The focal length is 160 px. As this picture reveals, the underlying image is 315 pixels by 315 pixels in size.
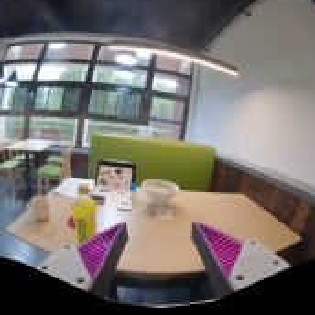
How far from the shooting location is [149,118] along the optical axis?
345.5cm

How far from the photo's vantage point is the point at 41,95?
2.686 metres

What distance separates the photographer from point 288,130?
0.952 metres

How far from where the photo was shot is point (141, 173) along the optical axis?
1.619 metres

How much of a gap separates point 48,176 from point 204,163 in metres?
1.970

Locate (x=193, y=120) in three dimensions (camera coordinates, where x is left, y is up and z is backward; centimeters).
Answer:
(-75.9, 80.8, -330.9)

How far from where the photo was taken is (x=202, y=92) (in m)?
2.924

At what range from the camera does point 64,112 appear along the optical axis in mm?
2974

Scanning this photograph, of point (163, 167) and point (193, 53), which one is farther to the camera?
point (163, 167)

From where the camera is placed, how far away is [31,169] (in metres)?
2.307

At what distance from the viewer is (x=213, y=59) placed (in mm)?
1201

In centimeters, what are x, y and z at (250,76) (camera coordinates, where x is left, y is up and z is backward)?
(-106.7, 96.4, -145.1)

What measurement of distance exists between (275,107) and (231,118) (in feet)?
2.553

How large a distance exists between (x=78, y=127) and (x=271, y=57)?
357.7 centimetres

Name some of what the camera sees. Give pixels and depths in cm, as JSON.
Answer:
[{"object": "wooden table", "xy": [176, 236], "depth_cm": 55.5}, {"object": "white bowl", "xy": [158, 193], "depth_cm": 76.1}, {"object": "small white cup", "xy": [45, 209], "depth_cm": 47.4}, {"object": "yellow bottle", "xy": [85, 213], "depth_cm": 36.0}, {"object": "small sign stand", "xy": [116, 178], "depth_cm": 97.1}, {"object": "green bench", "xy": [161, 160], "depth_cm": 163.6}]

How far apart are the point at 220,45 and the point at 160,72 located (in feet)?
5.084

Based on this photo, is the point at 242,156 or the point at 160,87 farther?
the point at 160,87

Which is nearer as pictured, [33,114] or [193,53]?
[193,53]
